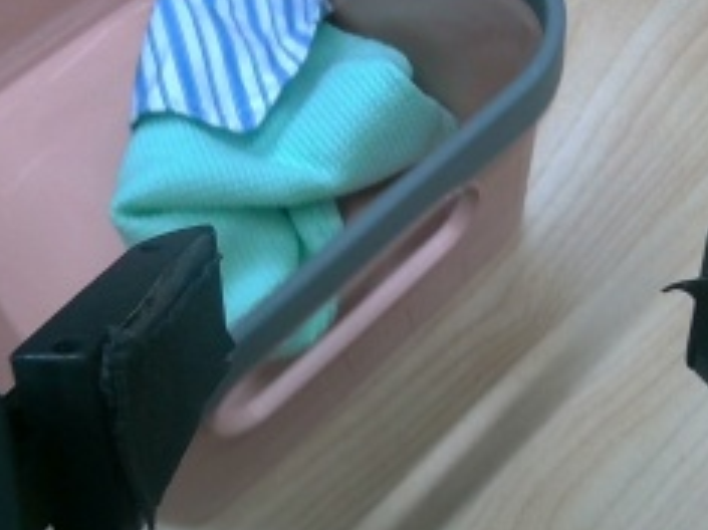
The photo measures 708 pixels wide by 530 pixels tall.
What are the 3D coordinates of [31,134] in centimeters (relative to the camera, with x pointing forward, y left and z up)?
(30.4, 14.2, 5.8)

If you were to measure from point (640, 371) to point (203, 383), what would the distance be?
154 mm

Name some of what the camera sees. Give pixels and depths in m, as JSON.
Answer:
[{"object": "blue-and-white striped cloth", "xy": [227, 40], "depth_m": 0.223}, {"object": "mint-green cloth", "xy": [287, 176], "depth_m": 0.202}]

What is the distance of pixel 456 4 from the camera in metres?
0.205

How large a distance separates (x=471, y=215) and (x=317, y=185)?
0.172ft

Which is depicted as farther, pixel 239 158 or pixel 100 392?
pixel 239 158

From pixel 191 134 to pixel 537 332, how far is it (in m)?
0.126

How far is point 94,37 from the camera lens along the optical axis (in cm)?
32.7

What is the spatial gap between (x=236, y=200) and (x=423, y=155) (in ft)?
0.212

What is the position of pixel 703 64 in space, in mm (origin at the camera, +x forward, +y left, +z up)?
(250, -140, 80)

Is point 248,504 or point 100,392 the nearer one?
point 100,392

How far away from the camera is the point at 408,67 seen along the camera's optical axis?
0.716 ft

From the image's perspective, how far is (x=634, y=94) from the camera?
25.0 cm

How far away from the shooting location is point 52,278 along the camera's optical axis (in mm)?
265

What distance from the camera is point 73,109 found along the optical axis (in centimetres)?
30.6

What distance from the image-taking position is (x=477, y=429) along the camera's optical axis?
0.203 meters

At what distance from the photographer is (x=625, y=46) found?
0.262 m
